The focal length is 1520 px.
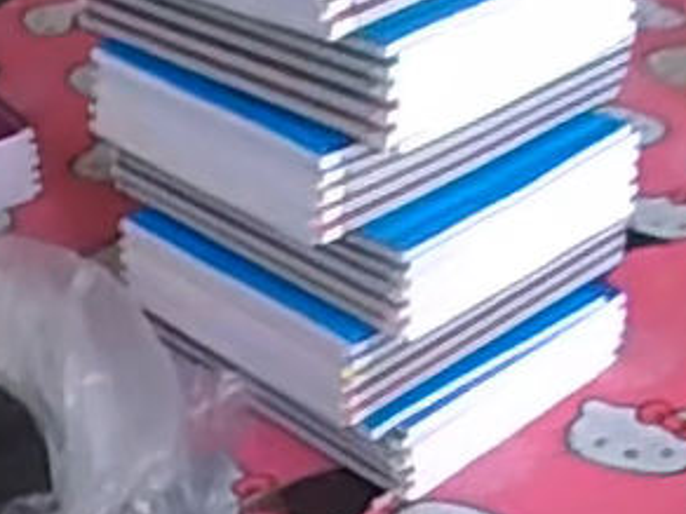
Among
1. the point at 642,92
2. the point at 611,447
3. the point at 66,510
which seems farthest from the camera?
the point at 642,92

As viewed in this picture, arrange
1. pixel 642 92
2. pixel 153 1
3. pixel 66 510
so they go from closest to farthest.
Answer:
1. pixel 66 510
2. pixel 153 1
3. pixel 642 92

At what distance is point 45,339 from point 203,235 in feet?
0.44

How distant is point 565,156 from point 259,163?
0.20 m

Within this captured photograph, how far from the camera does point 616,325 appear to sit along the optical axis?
1.01 m

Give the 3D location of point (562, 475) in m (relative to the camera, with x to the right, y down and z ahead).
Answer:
(0.133, 0.134, 0.946)

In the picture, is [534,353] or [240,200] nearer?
[240,200]

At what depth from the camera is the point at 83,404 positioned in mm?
813

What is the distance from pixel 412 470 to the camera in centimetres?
90.8

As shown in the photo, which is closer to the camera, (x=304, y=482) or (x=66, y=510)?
(x=66, y=510)

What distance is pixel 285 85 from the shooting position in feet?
2.69

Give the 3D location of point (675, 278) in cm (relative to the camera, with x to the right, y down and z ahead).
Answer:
(23.7, 1.6, 113.1)

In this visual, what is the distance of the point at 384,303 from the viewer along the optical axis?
842mm

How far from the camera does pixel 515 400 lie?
971 millimetres

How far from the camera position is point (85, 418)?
0.81 meters

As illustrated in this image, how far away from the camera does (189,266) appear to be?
3.182ft

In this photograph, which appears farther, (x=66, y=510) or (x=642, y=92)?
(x=642, y=92)

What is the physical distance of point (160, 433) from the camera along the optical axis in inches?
33.99

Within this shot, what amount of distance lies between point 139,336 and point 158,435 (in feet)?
0.19

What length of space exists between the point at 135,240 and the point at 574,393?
0.988 ft

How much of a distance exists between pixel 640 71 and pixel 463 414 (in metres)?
0.62

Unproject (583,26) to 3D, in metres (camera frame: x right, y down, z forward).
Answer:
(0.135, -0.131, 0.897)

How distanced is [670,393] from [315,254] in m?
0.29
